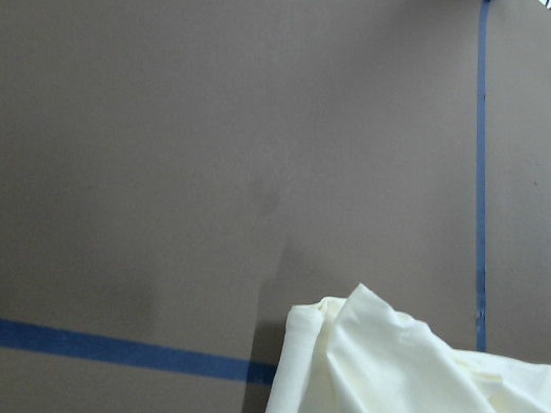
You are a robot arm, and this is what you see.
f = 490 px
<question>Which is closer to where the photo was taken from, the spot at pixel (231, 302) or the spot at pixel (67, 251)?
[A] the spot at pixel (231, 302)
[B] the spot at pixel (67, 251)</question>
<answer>B</answer>
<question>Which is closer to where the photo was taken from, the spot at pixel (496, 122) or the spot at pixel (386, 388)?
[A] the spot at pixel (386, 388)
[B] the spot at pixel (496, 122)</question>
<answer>A</answer>
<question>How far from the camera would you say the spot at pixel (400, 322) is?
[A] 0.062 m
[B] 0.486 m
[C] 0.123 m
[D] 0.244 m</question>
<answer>D</answer>
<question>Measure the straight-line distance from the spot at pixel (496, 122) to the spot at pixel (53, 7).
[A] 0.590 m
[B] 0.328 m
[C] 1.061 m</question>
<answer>B</answer>
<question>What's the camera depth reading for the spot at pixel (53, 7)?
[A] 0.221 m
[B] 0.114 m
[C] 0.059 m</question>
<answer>A</answer>
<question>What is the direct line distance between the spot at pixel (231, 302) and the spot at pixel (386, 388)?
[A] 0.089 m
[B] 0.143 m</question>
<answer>A</answer>
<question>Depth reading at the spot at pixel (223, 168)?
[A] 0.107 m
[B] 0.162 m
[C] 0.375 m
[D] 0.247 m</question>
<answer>D</answer>
